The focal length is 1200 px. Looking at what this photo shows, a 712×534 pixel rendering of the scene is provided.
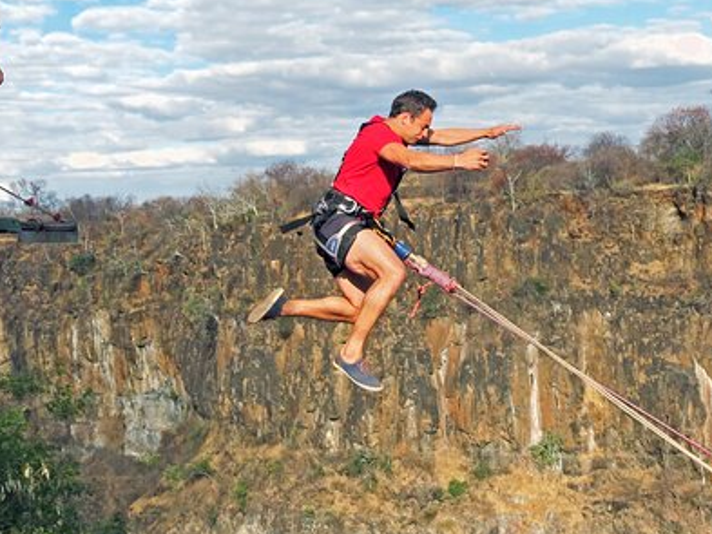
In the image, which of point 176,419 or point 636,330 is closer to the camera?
point 636,330

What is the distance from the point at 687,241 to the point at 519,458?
33.9 feet

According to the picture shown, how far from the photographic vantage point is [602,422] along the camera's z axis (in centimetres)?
4354

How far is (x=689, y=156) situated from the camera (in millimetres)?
48326

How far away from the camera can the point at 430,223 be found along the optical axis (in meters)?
47.5

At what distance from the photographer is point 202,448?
49739 millimetres

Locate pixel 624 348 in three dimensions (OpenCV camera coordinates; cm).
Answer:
(985, 300, 4392)

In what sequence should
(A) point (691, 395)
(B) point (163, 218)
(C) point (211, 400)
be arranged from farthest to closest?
(B) point (163, 218), (C) point (211, 400), (A) point (691, 395)

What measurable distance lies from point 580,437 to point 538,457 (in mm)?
1682

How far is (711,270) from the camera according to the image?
44.3 m

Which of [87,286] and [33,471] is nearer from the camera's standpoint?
[33,471]

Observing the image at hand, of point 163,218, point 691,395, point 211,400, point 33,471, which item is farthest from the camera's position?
point 163,218

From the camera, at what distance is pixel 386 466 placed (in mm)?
44873

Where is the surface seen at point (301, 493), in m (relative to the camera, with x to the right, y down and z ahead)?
(-2.04, 8.48, 44.74)

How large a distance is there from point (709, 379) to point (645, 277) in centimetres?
465

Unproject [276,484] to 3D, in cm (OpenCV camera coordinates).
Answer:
(-305, 831, 4565)

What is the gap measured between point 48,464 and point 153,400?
31.7 m

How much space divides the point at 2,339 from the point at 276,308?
4904 cm

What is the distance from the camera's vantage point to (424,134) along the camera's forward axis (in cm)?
921

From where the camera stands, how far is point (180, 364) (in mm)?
52457

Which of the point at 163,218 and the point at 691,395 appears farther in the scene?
the point at 163,218

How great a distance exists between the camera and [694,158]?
48.1 meters

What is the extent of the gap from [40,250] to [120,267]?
495 cm
